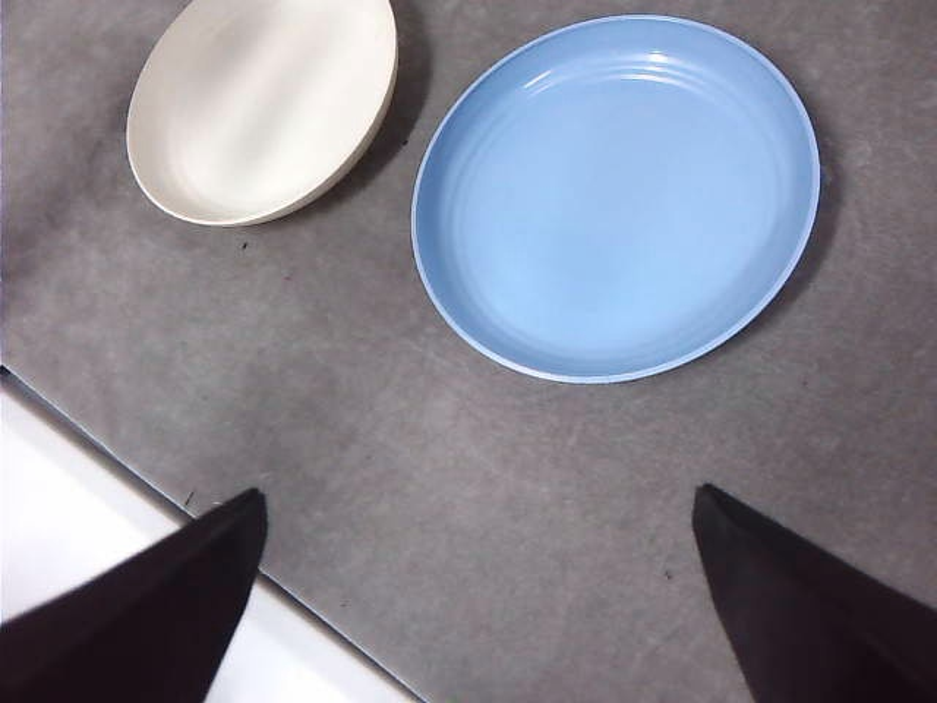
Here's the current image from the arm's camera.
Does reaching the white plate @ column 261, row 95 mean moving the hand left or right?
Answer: It's left for the white plate @ column 261, row 95.
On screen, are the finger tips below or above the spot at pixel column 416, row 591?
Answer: In the picture, the finger tips are above the spot at pixel column 416, row 591.
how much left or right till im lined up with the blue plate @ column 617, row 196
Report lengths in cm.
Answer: Just about 7.2 centimeters to the right.
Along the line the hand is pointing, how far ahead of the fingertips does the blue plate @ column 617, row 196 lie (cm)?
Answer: 24.8 centimeters.
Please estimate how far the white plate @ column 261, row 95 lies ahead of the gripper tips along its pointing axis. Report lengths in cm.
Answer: Still 37.2 centimeters.
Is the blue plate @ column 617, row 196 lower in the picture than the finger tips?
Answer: No.
